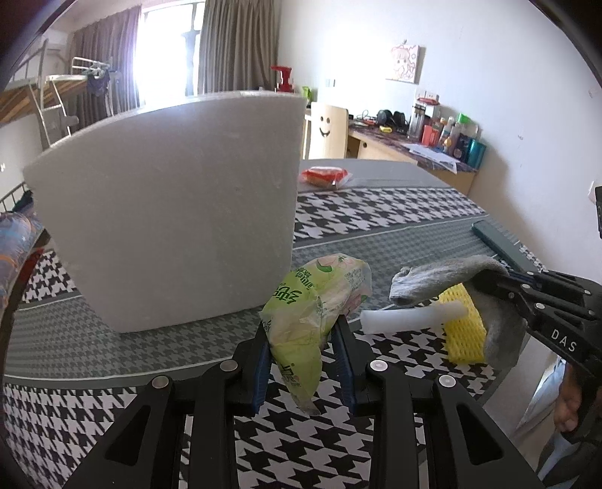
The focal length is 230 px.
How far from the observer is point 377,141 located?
0.813m

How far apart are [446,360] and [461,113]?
128.9cm

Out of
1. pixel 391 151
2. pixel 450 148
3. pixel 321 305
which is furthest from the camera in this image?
pixel 450 148

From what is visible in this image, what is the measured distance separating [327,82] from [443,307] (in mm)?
2401

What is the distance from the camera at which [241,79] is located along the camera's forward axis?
8.400 ft

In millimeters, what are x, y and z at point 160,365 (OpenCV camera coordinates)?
(-110, 80, 142)

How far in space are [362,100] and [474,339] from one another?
1909mm

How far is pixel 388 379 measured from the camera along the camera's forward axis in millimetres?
68

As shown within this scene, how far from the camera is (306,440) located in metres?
0.118

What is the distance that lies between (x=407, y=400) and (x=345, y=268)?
0.074m

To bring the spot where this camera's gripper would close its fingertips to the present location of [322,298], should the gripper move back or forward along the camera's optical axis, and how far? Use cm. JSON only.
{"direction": "back", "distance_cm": 2.1}

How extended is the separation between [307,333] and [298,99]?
0.366 feet

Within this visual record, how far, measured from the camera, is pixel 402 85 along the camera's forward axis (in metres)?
1.089

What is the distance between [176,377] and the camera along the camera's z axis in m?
0.138

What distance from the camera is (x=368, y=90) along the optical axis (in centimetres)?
137.8

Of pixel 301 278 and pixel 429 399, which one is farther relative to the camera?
pixel 301 278

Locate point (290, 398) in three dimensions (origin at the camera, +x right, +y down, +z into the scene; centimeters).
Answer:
(-0.8, 9.4, 13.9)

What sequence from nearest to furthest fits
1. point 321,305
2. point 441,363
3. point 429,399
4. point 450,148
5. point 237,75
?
point 429,399
point 321,305
point 441,363
point 450,148
point 237,75

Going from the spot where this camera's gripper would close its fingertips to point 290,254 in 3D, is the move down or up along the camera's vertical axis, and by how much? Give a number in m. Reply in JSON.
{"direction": "up", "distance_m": 0.040}

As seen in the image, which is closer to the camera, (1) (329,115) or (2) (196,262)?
(2) (196,262)

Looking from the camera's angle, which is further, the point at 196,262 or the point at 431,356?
the point at 431,356

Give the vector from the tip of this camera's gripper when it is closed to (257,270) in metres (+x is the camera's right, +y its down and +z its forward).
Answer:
(-0.033, -0.029, 0.034)

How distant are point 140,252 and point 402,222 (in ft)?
1.085

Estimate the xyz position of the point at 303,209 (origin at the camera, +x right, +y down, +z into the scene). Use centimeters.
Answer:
(0.1, -7.4, 32.2)

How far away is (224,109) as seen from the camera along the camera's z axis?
0.085 metres

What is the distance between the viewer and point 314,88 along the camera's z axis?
198.8cm

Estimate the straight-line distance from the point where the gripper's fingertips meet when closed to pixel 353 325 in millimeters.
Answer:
74
